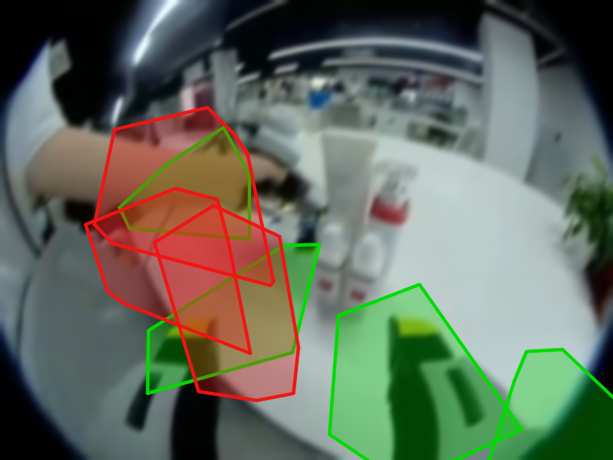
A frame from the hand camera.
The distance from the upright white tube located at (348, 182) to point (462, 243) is 28.8 cm.
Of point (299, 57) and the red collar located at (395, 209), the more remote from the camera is point (299, 57).
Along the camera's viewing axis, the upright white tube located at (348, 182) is 20.2 cm out.
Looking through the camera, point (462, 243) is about 30.3 cm away.
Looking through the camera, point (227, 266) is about 31.4 cm away.
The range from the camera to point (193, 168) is 18.3 cm.
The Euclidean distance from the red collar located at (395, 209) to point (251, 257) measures 23.9 cm.
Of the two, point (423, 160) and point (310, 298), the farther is point (423, 160).
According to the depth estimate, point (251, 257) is 32.9 cm from the camera.
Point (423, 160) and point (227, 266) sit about 76.0 cm from each other.
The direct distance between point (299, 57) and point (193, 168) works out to 571.9 cm.
